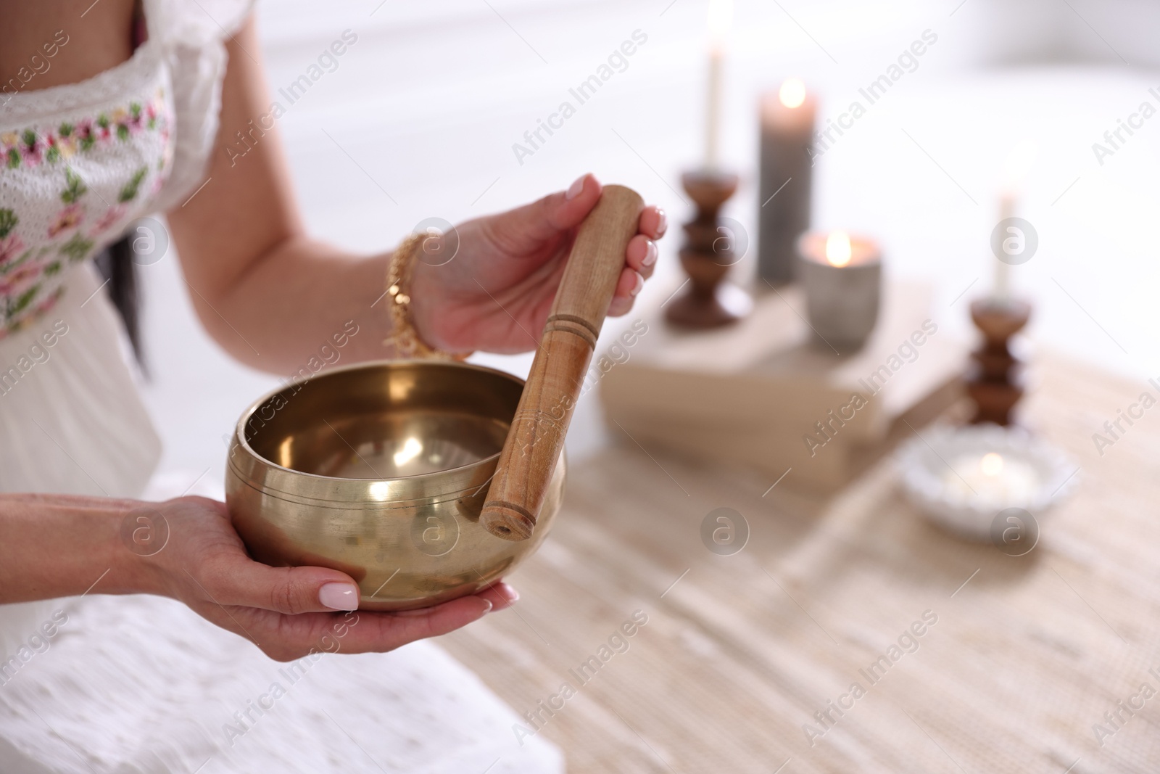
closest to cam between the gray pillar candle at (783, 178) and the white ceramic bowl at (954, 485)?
the white ceramic bowl
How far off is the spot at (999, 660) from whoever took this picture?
about 37.3 inches
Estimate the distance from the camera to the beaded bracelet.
about 33.9 inches
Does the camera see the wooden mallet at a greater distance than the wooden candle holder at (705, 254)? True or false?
false
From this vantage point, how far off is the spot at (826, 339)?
about 45.1 inches
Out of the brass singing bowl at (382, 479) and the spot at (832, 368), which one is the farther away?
the spot at (832, 368)
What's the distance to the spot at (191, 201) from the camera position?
about 36.6 inches
